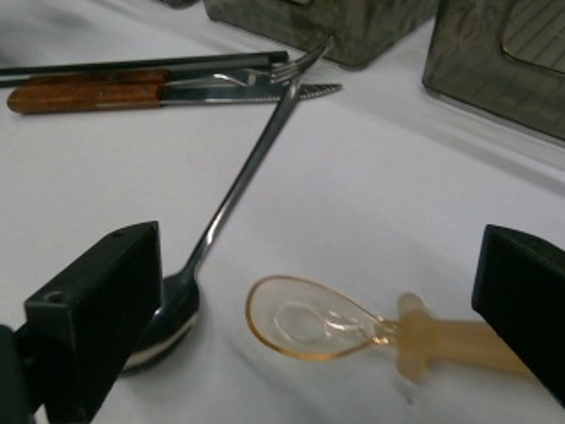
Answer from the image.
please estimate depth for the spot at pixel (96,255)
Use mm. ~76 mm
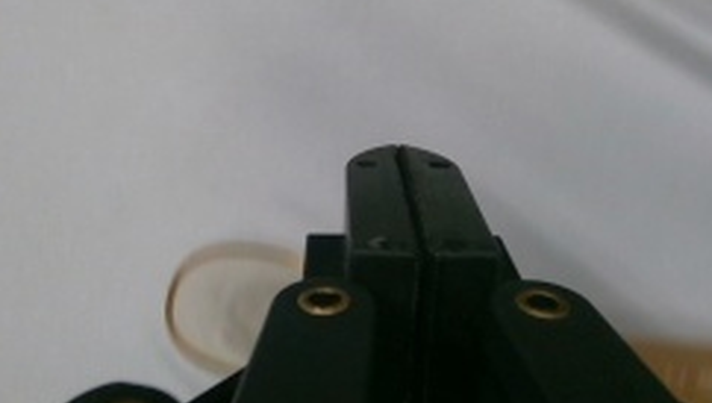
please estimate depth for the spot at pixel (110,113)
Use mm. ~166 mm
